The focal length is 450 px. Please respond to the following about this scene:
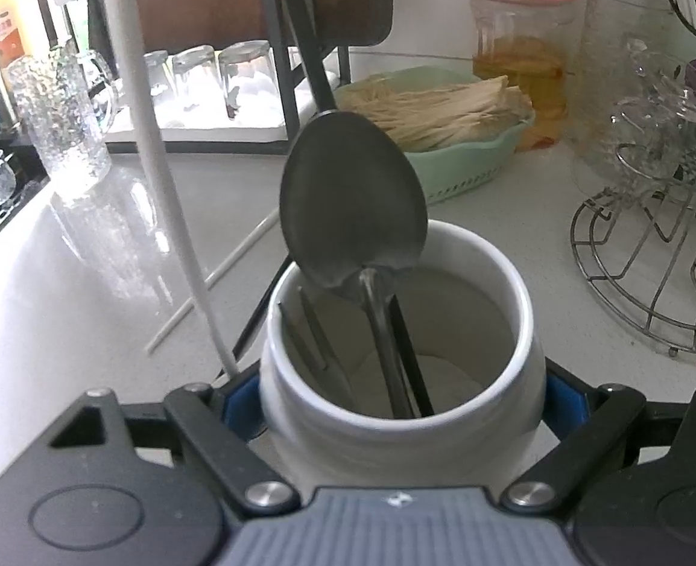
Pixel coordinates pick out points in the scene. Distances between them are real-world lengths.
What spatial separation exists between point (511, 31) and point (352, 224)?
320mm

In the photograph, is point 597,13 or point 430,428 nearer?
point 430,428

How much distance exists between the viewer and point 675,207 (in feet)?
0.962

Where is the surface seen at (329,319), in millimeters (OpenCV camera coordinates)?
(-5, 10, 121)

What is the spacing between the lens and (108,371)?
25.8 centimetres

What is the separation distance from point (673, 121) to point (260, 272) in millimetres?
292

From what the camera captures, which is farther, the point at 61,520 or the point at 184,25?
the point at 184,25

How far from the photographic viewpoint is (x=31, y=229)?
384 mm

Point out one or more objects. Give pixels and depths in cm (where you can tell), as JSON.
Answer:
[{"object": "large dark metal spoon", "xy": [353, 211], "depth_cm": 9.7}, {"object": "red-lidded jar", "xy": [522, 36], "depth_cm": 31.1}, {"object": "white chopstick", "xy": [240, 250], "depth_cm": 31.7}, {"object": "long white handle", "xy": [154, 127]}, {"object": "white desk", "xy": [63, 308], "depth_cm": 30.1}]

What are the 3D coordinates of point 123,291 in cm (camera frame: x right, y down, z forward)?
(-17.0, 0.8, 30.6)

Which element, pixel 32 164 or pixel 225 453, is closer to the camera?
pixel 225 453

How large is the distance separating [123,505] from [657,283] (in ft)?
1.028

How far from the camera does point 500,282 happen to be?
10.9cm

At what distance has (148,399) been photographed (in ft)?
0.795

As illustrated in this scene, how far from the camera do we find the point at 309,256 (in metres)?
0.102

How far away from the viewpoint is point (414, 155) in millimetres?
267

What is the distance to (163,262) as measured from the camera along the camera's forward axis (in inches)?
12.66

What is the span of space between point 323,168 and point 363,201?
12mm
